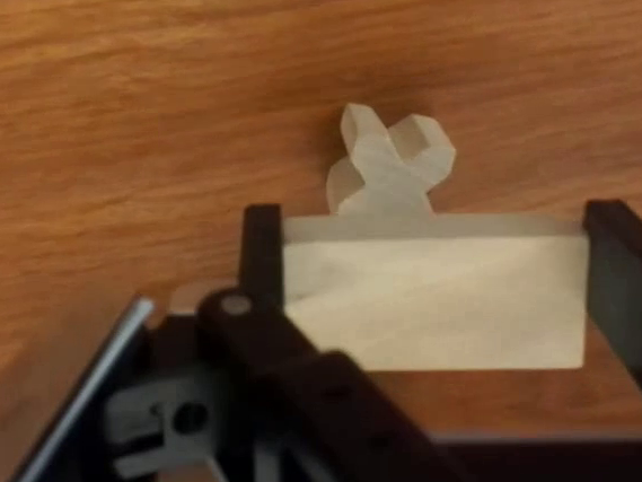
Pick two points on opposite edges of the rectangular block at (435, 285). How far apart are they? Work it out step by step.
True size ≈ 3.2 cm
Edges: (435, 215), (435, 369)
Size in the image = 369 − 215 = 154 px
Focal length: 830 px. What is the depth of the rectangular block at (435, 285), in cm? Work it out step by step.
Distance = focal length × true size / size in the image = 830 × 3.2 / 154 = 17.2 cm
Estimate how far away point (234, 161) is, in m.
0.222
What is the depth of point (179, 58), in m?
0.212
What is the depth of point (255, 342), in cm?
11.1
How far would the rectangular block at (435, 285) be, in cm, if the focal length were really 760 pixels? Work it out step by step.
Distance = focal length × true size / size in the image = 760 × 3.2 / 154 = 15.8 cm
